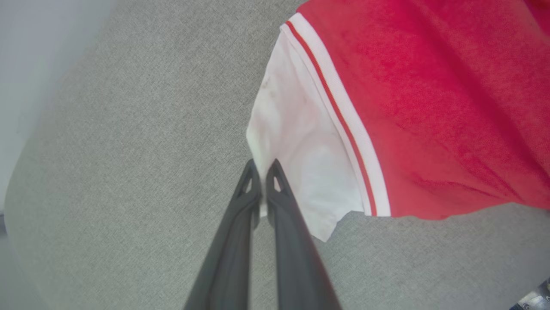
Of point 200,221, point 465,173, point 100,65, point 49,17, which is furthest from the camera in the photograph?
point 49,17

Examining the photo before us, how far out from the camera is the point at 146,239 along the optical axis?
0.21 metres

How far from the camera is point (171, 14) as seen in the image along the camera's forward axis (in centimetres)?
20.1

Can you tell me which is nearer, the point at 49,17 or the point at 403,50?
the point at 403,50

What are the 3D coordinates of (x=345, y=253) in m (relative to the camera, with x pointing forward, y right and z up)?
(0.175, 0.060, -0.089)

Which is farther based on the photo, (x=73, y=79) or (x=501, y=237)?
(x=73, y=79)

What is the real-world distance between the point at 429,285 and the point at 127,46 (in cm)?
36.6

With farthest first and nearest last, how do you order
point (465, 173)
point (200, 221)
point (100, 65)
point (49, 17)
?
point (49, 17) → point (100, 65) → point (200, 221) → point (465, 173)

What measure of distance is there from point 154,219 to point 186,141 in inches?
3.41

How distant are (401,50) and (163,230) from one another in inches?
10.25

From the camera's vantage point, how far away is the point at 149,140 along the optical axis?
0.672 feet

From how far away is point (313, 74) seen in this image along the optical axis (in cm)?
16.0

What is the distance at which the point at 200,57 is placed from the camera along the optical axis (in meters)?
0.19

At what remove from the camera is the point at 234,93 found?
185 mm

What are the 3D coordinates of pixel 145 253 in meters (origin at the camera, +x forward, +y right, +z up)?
(0.210, -0.133, -0.108)

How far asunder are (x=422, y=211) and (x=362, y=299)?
94 millimetres

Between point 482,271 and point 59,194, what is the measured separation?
0.45 meters

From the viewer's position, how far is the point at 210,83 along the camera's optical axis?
0.621 ft

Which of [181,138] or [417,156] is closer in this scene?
[417,156]

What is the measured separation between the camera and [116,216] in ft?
0.71

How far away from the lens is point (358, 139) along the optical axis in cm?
15.7

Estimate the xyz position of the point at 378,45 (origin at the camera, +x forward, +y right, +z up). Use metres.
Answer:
(0.153, 0.077, 0.076)

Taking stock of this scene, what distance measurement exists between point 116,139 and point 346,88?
230 millimetres
